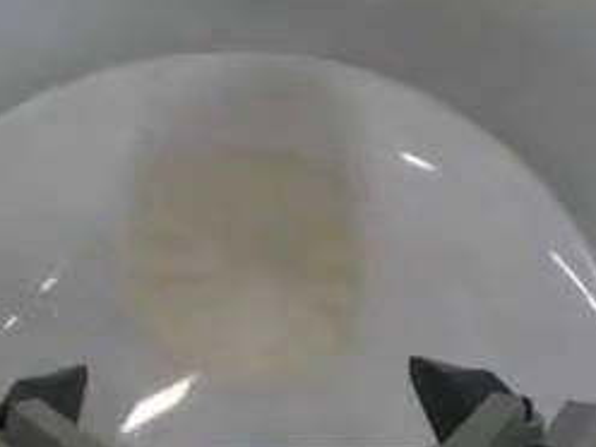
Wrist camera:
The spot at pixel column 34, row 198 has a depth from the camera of 24.8 cm.
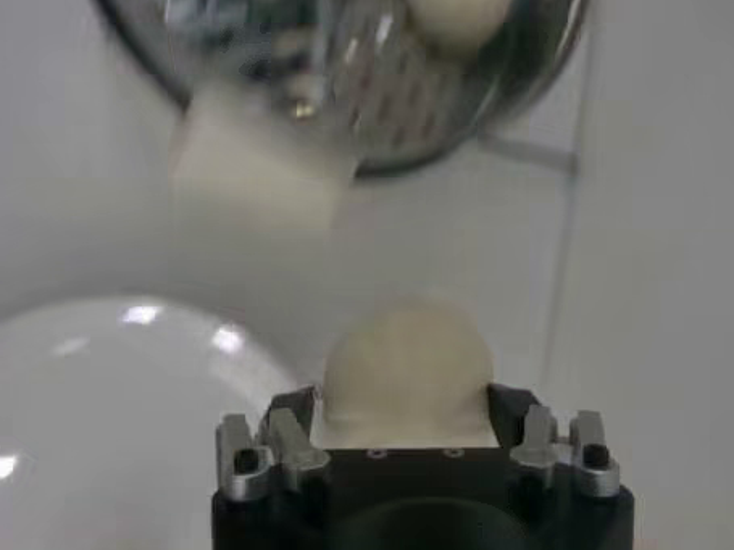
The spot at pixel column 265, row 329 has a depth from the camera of 44.9 cm.
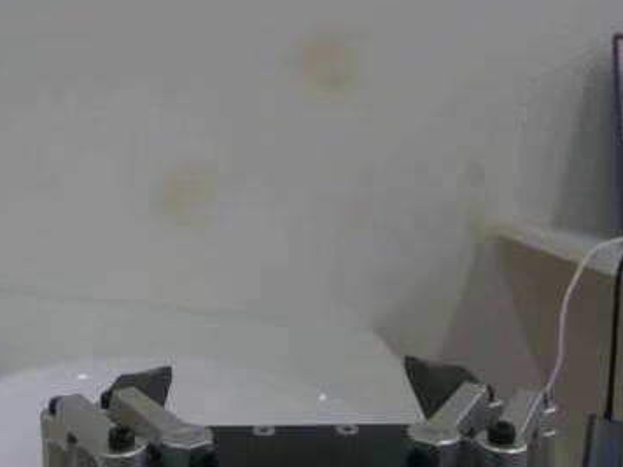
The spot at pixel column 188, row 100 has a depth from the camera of 64.9 cm.
